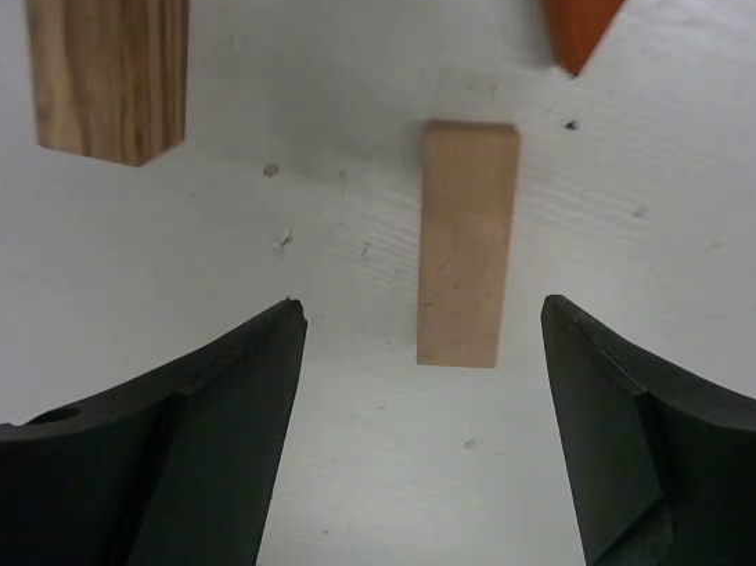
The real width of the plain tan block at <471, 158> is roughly 0.03 m.
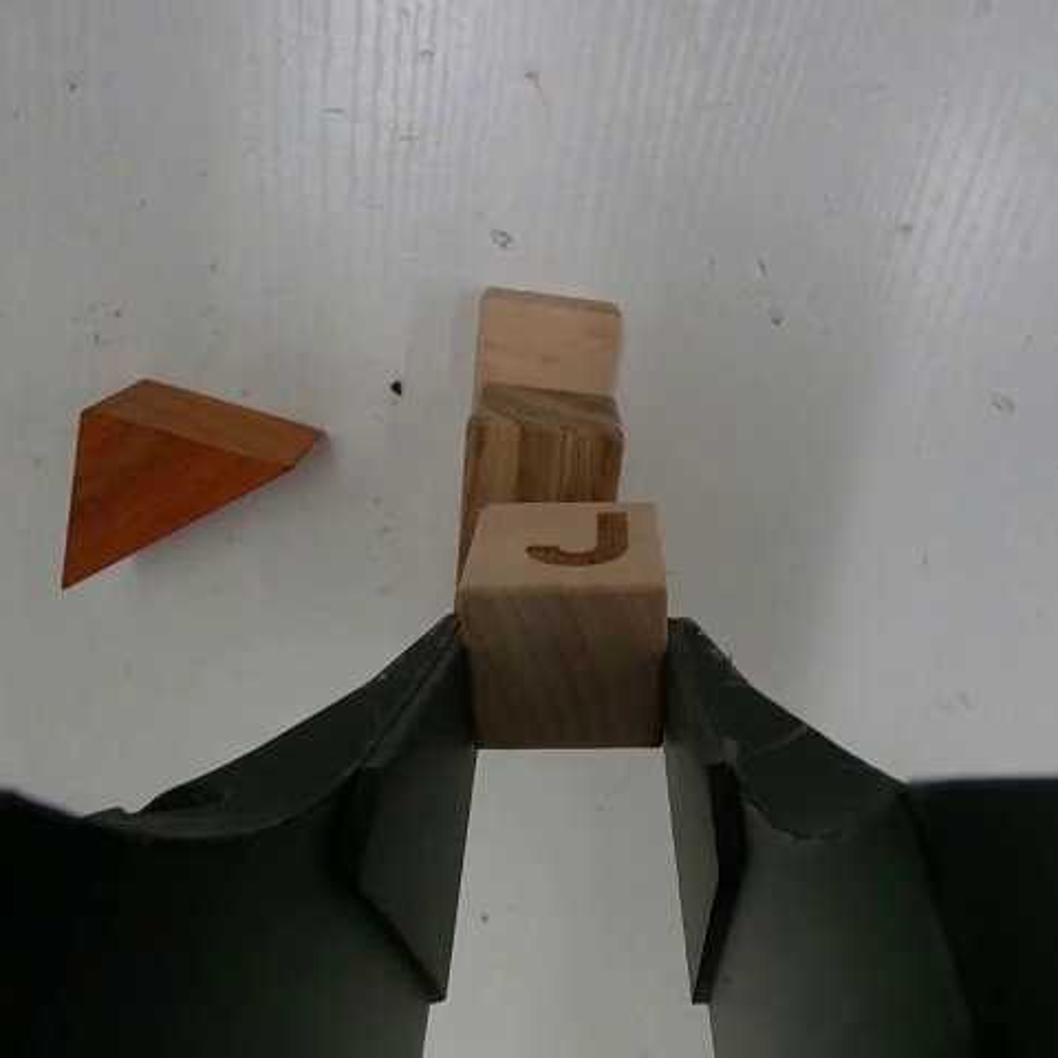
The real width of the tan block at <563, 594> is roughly 0.03 m.
